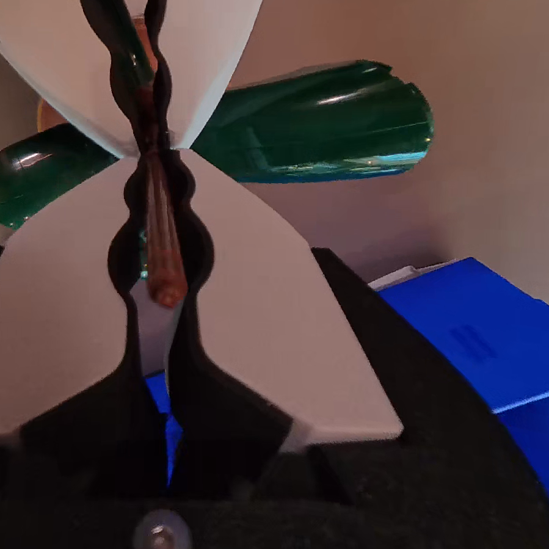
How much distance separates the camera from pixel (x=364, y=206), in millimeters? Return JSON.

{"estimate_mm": 316}

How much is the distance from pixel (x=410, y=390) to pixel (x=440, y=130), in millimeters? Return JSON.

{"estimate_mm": 257}

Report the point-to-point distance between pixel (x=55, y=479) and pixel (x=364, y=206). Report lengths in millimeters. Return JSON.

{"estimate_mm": 278}

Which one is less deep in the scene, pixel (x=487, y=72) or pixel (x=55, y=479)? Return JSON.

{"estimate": "pixel (x=55, y=479)"}

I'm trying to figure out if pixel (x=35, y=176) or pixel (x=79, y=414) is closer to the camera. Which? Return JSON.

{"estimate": "pixel (x=79, y=414)"}

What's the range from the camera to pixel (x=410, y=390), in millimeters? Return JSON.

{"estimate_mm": 78}

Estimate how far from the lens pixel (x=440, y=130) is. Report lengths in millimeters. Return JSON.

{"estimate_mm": 302}

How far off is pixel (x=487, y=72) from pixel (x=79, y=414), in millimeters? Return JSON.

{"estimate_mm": 296}

